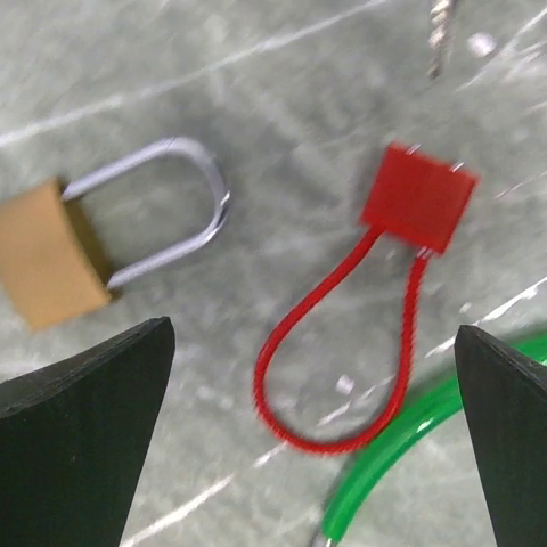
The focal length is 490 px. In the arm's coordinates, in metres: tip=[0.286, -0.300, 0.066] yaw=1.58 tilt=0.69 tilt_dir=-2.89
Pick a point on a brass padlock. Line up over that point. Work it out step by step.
Brass padlock: pixel (62, 282)
Where the gripper would land: (346, 289)
Error right in the image ≈ -0.120 m
Error up in the image ≈ 0.001 m
Image right, in the arm's axes = (cos(yaw), sin(yaw)) = (cos(1.58), sin(1.58)) = (-0.009, 1.000)
Image up, in the arm's axes = (-sin(yaw), cos(yaw)) = (-1.000, -0.009)
Move = error right · image right + error up · image up = -0.120 · (-0.009, 1.000) + 0.001 · (-1.000, -0.009) = (0.000, -0.120) m
Target = tip + move = (0.286, -0.300) + (0.000, -0.120) = (0.286, -0.420) m
Length of the move = √(0.000² + (-0.120)²) = 0.120 m
Lined up before the move (within 0.02 m)? 0.120 ≥ 0.02, so no
